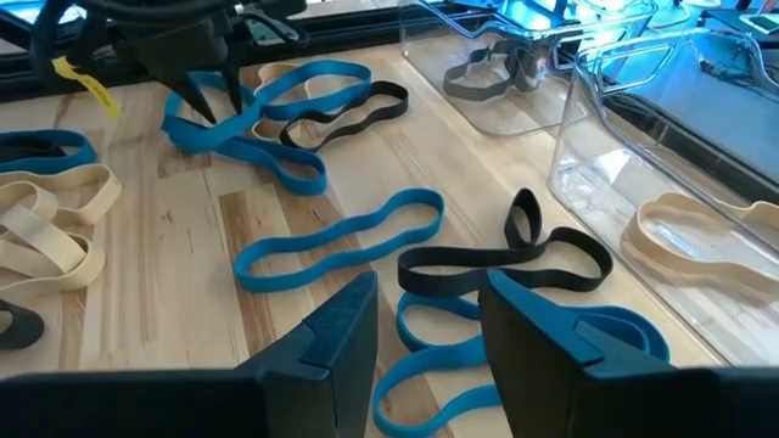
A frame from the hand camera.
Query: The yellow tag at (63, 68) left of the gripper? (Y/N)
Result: Y.
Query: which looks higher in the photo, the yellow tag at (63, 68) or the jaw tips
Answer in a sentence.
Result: In the photo, the yellow tag at (63, 68) appears higher than the jaw tips.
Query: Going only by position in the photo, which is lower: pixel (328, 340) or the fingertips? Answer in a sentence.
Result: Pixel (328, 340) is lower in the photo.
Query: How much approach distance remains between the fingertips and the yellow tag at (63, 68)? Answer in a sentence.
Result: In the gripper's forward direction, the gap from the tips to the yellow tag at (63, 68) measures 6.8 inches.
